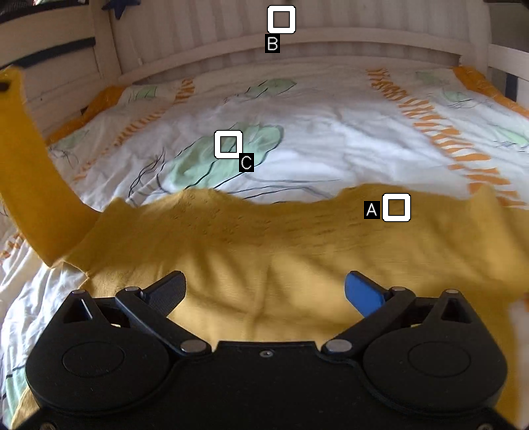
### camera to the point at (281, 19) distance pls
84.1 cm

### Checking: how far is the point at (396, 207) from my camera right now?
22.3 cm

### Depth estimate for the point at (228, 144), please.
47.2 cm

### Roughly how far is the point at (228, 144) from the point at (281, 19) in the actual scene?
83.1 cm

